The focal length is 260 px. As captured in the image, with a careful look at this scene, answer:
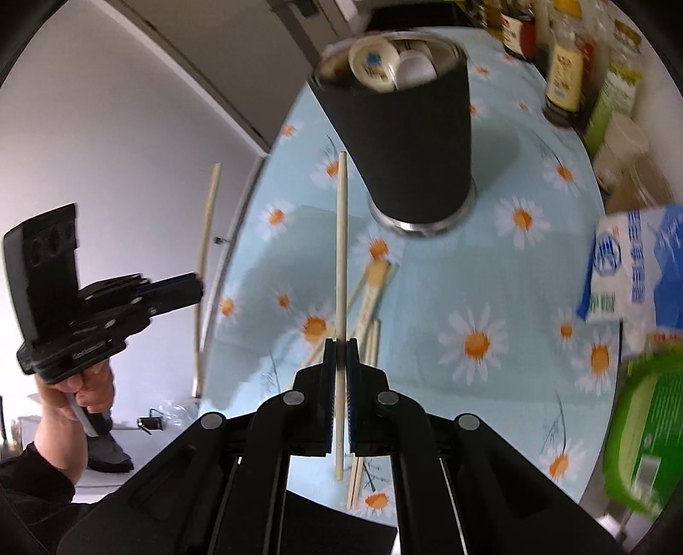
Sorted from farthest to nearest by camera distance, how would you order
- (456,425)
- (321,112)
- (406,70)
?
(321,112), (406,70), (456,425)

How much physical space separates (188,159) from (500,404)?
1635 millimetres

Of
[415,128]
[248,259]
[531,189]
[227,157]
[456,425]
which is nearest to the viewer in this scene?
[456,425]

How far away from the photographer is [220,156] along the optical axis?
1397 millimetres

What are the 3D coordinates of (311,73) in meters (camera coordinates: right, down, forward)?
(-0.019, -0.147, 0.139)

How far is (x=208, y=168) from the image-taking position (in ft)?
4.385

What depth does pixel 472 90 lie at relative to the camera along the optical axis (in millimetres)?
275

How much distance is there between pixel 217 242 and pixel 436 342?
1566 mm

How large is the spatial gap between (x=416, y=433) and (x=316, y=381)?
0.042 meters

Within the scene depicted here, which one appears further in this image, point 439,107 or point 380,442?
point 439,107

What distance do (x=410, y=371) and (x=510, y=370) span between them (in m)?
0.091

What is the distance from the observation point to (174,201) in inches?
46.11

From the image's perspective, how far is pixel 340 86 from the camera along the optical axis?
159 mm

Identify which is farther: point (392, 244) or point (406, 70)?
point (392, 244)

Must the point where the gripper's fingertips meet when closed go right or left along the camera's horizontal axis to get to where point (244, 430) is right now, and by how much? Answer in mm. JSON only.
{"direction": "left", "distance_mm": 31}

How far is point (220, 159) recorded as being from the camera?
140.6 centimetres

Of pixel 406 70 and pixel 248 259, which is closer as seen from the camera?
pixel 406 70

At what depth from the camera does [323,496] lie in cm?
20.3

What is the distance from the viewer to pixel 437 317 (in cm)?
22.0

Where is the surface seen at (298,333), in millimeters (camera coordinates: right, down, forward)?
(-43, 52, 269)

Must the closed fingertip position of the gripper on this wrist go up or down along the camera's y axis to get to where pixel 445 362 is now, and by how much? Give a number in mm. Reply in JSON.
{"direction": "down", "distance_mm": 31}

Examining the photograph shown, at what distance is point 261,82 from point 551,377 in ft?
5.315

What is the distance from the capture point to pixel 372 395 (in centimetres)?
8.4

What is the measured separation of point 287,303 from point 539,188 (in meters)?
0.310

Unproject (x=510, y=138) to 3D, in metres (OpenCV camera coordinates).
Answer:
(0.211, -0.179, 0.234)

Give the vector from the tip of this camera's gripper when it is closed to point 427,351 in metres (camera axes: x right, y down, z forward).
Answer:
(0.076, 0.023, 0.085)

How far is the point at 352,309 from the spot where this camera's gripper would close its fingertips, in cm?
12.5
